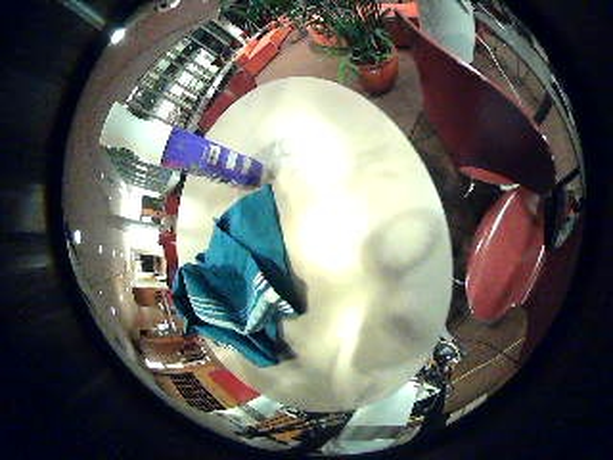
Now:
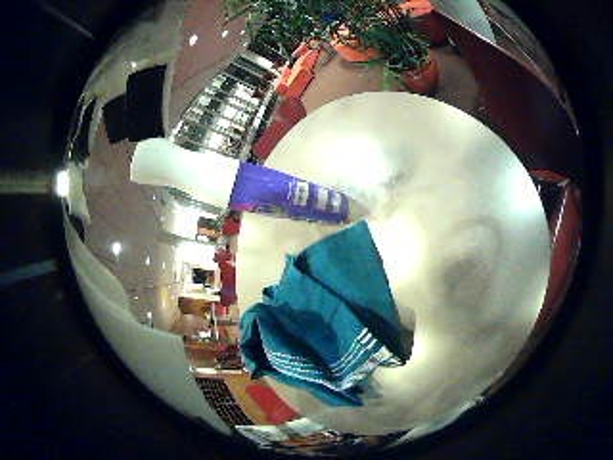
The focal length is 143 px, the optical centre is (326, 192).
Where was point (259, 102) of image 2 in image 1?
[217, 70]
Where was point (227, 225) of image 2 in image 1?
[169, 204]
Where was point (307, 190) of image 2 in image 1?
[218, 152]
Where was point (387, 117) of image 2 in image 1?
[305, 100]
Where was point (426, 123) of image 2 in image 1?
[331, 106]
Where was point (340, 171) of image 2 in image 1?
[260, 143]
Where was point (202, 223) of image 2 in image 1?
[146, 202]
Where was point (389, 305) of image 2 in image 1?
[283, 256]
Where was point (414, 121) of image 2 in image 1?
[323, 104]
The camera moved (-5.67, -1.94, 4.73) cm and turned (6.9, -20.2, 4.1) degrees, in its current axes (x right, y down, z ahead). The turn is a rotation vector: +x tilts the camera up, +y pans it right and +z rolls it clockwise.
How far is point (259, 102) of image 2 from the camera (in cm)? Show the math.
In image 1: (217, 70)
Lens distortion: too large to triangulate
Depth ~ 414.4 cm
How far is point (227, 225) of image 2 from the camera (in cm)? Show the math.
In image 1: (169, 204)
Lens distortion: too large to triangulate
Depth ~ 170.3 cm
